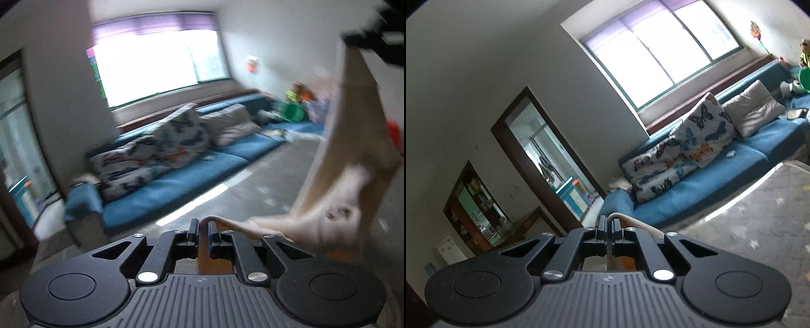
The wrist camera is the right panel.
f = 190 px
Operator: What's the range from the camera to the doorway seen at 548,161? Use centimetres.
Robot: Roughly 399.0 centimetres from the viewpoint.
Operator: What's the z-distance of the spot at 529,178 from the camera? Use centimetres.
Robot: Roughly 233.7 centimetres from the viewpoint.
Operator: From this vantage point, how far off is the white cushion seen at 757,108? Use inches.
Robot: Roughly 48.8 inches.
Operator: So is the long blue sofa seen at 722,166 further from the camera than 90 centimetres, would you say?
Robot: yes
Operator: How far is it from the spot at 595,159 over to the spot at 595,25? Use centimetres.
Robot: 188.9 centimetres or so.
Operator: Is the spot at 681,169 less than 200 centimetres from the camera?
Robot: yes
